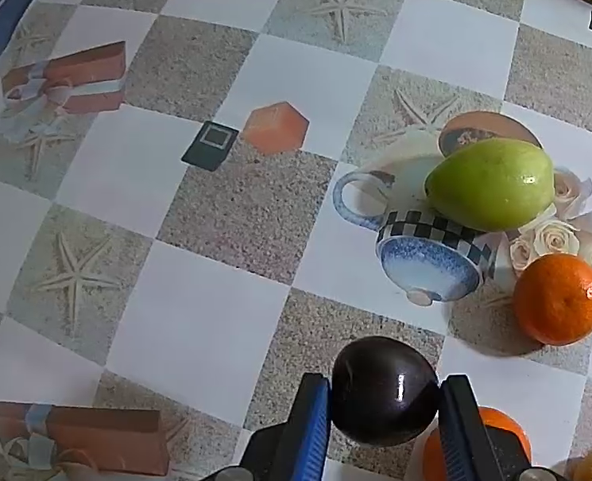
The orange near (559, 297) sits 16.2 centimeters from the camera.
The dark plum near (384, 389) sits 11.0 centimeters from the camera.
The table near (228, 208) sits 22.0 centimeters from the camera.
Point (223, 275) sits 21.0 centimeters from the camera.
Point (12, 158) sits 24.5 centimeters from the camera.
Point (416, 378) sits 11.2 centimeters from the camera.
